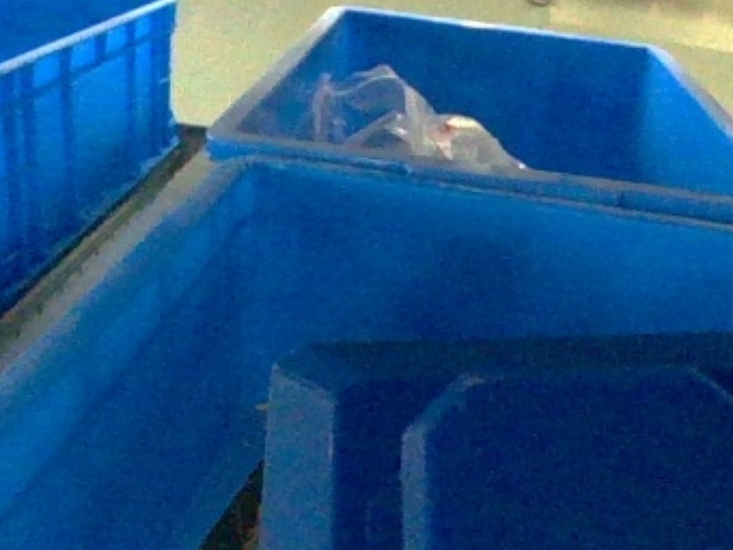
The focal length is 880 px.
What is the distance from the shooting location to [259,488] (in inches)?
2.79

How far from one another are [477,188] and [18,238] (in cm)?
35.9

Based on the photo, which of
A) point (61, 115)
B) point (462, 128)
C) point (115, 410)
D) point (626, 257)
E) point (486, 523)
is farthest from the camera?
point (462, 128)

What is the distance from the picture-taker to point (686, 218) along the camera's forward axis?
453mm

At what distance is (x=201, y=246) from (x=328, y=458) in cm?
35.4

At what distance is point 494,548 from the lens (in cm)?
6.1

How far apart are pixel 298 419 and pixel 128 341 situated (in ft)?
0.935

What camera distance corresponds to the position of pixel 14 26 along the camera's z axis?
0.939 m

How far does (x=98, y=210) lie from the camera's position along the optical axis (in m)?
0.774

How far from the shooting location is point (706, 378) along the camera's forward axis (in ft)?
0.224

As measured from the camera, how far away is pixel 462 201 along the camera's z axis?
0.463 meters

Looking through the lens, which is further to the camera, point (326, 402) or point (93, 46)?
point (93, 46)

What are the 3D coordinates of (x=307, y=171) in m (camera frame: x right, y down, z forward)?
(-0.031, -0.055, 0.470)

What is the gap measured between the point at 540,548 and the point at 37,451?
0.808 ft

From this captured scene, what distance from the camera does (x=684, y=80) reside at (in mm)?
749

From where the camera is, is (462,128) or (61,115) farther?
(462,128)

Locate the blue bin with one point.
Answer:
(39,473)

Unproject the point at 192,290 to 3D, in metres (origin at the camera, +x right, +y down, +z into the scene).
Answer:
(-0.080, 0.007, 0.410)
